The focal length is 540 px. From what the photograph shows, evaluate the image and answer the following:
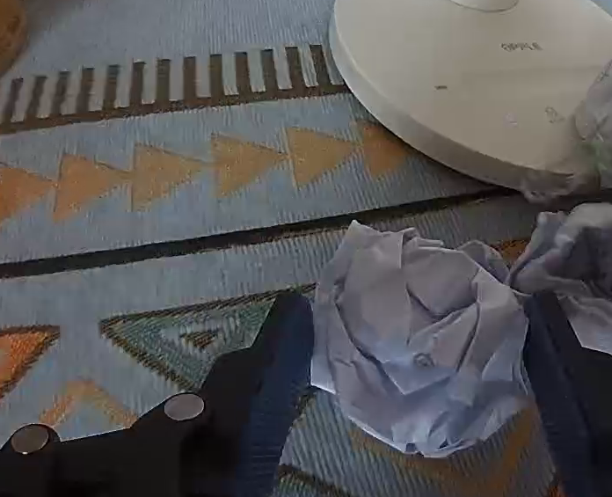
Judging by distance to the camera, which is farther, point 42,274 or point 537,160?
point 537,160

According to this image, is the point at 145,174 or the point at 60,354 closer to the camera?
the point at 60,354

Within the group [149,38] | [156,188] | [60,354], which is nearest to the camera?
[60,354]

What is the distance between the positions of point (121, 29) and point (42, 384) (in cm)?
14.9

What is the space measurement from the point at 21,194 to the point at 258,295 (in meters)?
0.09

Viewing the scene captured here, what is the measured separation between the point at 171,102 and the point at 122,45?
0.04 meters

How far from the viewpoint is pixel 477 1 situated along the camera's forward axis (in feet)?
0.69

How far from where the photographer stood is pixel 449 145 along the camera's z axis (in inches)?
6.81

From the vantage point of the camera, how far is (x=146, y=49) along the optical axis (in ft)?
0.67

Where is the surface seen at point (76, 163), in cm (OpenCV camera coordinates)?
(-7.9, -2.6, 17.1)

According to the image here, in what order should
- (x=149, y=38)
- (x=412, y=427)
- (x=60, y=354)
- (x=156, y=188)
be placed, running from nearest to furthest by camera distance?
(x=412, y=427), (x=60, y=354), (x=156, y=188), (x=149, y=38)

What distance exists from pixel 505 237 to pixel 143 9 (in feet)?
0.59

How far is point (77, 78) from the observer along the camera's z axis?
0.19m

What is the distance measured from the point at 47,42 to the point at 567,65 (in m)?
0.23

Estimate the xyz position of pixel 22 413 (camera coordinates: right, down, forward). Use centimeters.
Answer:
(-7.7, 4.6, 12.7)

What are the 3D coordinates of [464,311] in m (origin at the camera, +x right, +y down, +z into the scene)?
(0.032, 0.014, 0.108)

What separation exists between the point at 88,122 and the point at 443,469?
159mm

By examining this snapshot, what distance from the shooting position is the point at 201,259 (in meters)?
0.16

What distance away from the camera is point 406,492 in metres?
0.13

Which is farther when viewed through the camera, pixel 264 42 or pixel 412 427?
pixel 264 42

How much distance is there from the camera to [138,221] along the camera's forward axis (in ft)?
0.53

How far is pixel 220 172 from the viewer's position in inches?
6.86

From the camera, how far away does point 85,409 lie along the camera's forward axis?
5.13 inches
